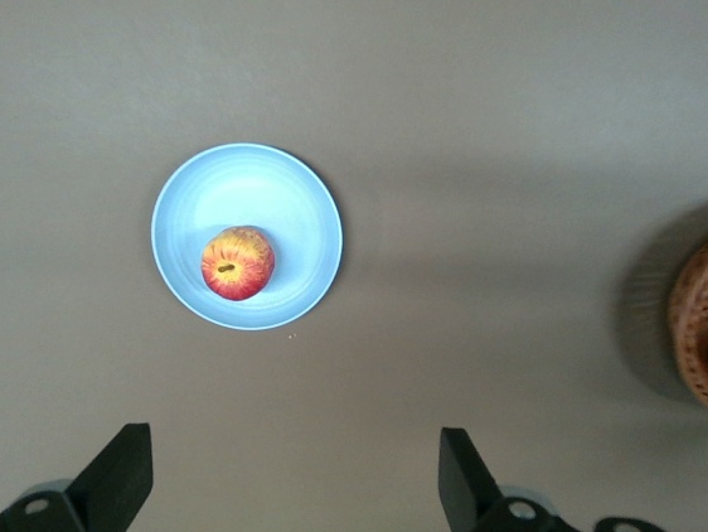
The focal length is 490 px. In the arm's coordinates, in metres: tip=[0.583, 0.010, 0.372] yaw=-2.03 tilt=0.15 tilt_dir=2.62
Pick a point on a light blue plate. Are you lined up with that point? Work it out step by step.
Light blue plate: at (232, 184)
Going straight down, the gripper lands at: (320, 247)
Gap right in the image ≈ -0.091 m
Gap up in the image ≈ 0.067 m
Image right, in the arm's axes = (cos(yaw), sin(yaw)) = (cos(-2.03), sin(-2.03)) = (-0.443, -0.896)
Image up, in the arm's axes = (-sin(yaw), cos(yaw)) = (0.896, -0.443)
Move = gap right × image right + gap up × image up = -0.091 × (-0.443, -0.896) + 0.067 × (0.896, -0.443) = (0.100, 0.052) m
Goal = tip + move = (0.583, 0.010) + (0.100, 0.052) = (0.683, 0.062) m
Distance to move = √(0.100² + 0.052²) = 0.113 m
Lined up (within 0.02 m)? 0.113 ≥ 0.02, so no
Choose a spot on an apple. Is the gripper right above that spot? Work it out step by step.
Apple: at (238, 259)
Going straight down, the gripper lands at: (320, 247)
Gap right in the image ≈ -0.078 m
Gap up in the image ≈ 0.000 m
Image right, in the arm's axes = (cos(yaw), sin(yaw)) = (cos(-2.03), sin(-2.03)) = (-0.443, -0.896)
Image up, in the arm's axes = (-sin(yaw), cos(yaw)) = (0.896, -0.443)
Move = gap right × image right + gap up × image up = -0.078 × (-0.443, -0.896) + 0.000 × (0.896, -0.443) = (0.035, 0.070) m
Goal = tip + move = (0.583, 0.010) + (0.035, 0.070) = (0.618, 0.080) m
Distance to move = √(0.035² + 0.070²) = 0.078 m
Lined up (within 0.02 m)? 0.078 ≥ 0.02, so no
